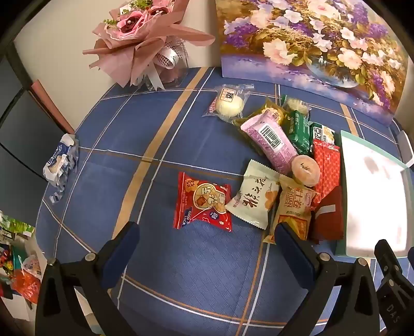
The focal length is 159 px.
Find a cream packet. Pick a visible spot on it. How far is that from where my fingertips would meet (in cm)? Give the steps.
Where the fingertips would meet: pixel (206, 218), depth: about 13.1 cm
Cream packet: pixel (255, 199), depth: about 20.4 cm
Ahead = object depth - fingertip depth = 20.4 - 13.1 = 7.3 cm
Right of the fingertips: about 6.6 cm
Down from the fingertips: about -0.6 cm
Total distance = sqrt(ahead^2 + right^2 + down^2) = sqrt(7.3^2 + 6.6^2 + (-0.6)^2) = 9.9 cm
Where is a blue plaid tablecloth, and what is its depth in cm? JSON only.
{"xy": [161, 258], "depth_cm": 20.3}
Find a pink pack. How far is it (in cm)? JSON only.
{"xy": [269, 141], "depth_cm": 20.4}
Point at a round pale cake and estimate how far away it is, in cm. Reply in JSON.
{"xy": [305, 170], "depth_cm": 19.3}
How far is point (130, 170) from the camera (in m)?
0.286
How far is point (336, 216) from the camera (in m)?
0.126
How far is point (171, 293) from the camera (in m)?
0.176
